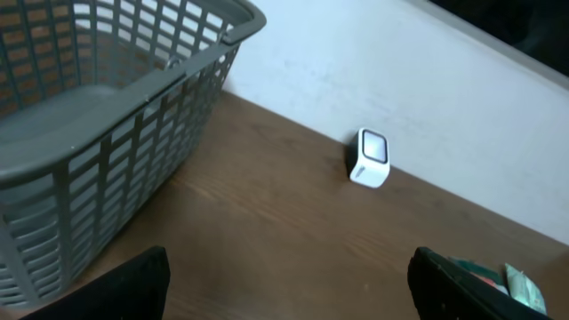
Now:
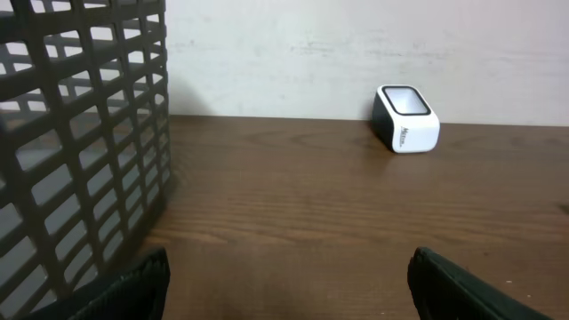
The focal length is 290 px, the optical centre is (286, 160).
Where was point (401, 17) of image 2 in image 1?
[399, 85]
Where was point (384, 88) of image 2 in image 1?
[364, 131]
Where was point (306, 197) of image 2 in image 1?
[276, 190]
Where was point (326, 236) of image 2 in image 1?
[278, 220]
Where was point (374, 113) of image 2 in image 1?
[352, 142]
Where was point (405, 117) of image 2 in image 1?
[367, 159]
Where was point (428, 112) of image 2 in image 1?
[385, 161]
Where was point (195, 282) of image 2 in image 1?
[193, 219]
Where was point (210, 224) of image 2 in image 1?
[210, 185]
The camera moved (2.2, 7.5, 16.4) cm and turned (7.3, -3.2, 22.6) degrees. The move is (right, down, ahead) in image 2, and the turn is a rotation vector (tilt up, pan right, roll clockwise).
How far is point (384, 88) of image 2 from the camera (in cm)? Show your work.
Match in image 1: (364, 131)
Lens distortion: small
Corrected for the turn = (364, 131) rotated by (-7.3, 3.2, -22.6) degrees = (370, 136)
Parallax in y = 136 - 88 = 48 px
Pixels from centre = 136 - 160 = -24 px
Depth = (focal length · move down - pixels from centre · move ahead) / parallax = (290 · 7.5 - (-24) · 16.4) / 48 = (2175 - (-393.6)) / 48 = 2568.6 / 48 = 53.5 cm
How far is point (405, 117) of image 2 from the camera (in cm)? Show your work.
Match in image 1: (367, 159)
Lens distortion: small
Corrected for the turn = (367, 159) rotated by (-7.3, 3.2, -22.6) degrees = (385, 161)
Parallax in y = 161 - 117 = 44 px
Pixels from centre = 161 - 160 = 1 px
Depth = (focal length · move down - pixels from centre · move ahead) / parallax = (290 · 7.5 - 1 · 16.4) / 44 = (2175 - 16.4) / 44 = 2158.6 / 44 = 49.1 cm
